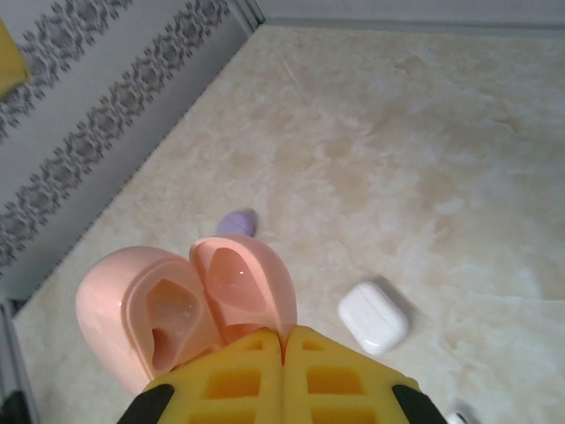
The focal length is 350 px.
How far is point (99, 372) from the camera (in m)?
0.43
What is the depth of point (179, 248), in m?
0.48
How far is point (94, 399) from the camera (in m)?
0.42
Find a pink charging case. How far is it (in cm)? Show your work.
Position in the image: (155, 309)
Endpoints: (85, 336), (285, 267)
Apparent size = √((285 − 85)² + (336 − 267)²) = 212 px
Actual size ≈ 4.7 cm
Distance from the camera = focal length × actual size ÷ apparent size = 350 × 4.7 ÷ 212 = 7.8 cm
